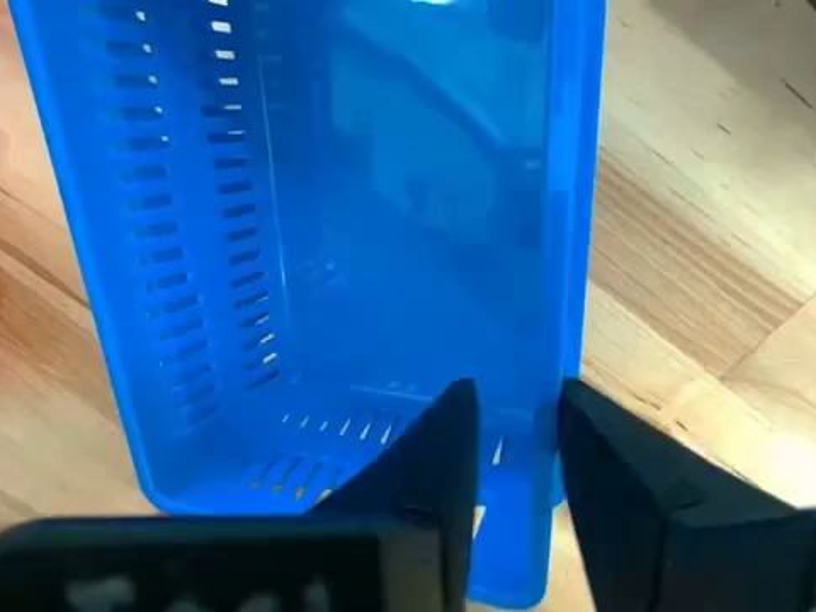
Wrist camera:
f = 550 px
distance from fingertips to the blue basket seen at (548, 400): 0.007 metres.
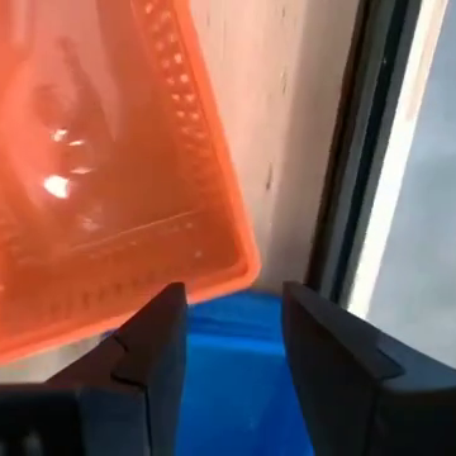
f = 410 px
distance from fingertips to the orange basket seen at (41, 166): 0.135 metres.
